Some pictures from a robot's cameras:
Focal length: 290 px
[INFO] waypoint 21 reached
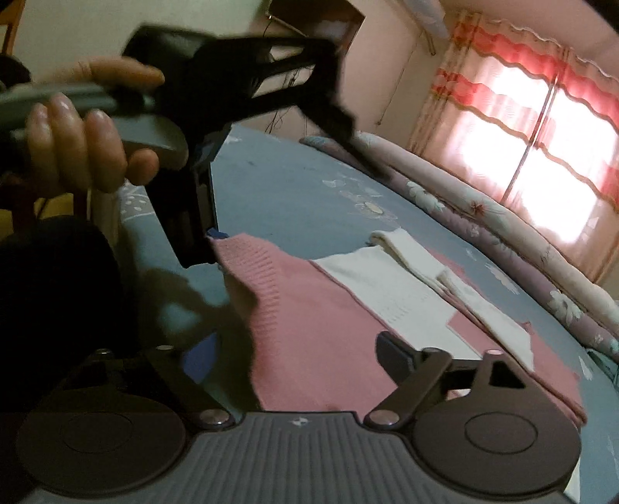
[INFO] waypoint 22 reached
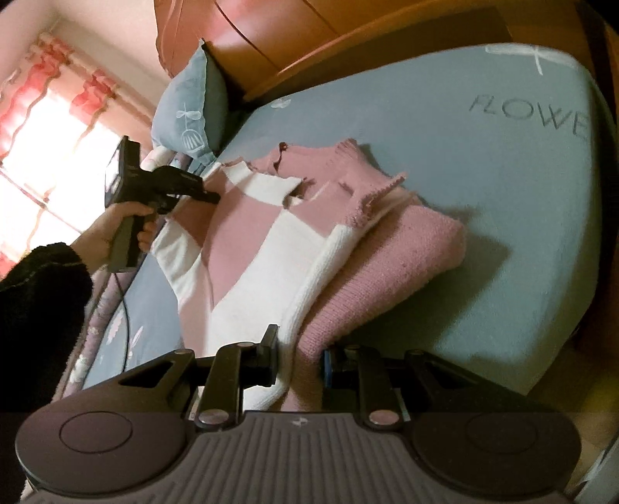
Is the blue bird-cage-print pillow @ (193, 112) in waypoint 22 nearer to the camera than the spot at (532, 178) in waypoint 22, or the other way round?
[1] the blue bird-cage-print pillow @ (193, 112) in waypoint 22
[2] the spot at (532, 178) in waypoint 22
2
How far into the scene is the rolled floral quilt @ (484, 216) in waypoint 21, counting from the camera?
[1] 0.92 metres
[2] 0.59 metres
1
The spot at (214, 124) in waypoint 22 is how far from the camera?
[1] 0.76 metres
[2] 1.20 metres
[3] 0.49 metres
1
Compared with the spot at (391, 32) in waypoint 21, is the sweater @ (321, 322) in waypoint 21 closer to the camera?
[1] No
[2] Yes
2
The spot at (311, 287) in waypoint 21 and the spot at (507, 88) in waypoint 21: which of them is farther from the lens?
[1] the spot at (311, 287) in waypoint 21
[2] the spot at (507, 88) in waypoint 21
2
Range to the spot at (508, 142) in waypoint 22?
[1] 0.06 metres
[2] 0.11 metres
2
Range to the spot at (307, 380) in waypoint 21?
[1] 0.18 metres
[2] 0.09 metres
1
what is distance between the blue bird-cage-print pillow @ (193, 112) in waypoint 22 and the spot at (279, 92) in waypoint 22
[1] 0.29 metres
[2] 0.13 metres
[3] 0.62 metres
1
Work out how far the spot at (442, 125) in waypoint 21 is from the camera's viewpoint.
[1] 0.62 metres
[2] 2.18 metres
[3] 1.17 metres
2
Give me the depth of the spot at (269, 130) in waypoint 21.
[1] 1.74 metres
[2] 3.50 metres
1
